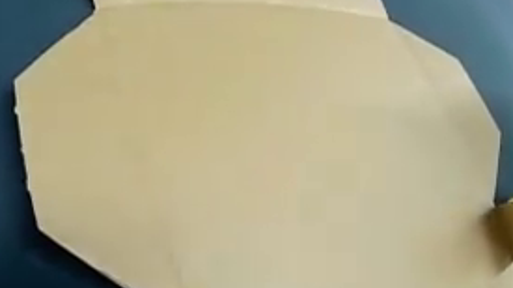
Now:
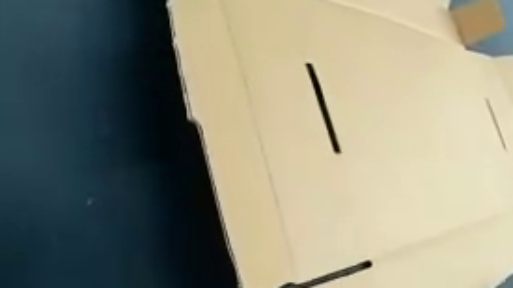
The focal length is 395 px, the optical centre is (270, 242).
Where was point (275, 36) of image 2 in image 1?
out of view
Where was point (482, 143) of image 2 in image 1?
out of view
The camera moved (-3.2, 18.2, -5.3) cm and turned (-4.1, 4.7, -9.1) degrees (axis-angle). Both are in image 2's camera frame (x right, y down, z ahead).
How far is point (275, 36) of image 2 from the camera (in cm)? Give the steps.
In image 1: out of view, so can't triangulate
Depth by eye ≈ 15.4 cm
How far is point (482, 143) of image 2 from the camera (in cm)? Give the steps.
In image 1: out of view, so can't triangulate
Depth by eye ≈ 24.1 cm
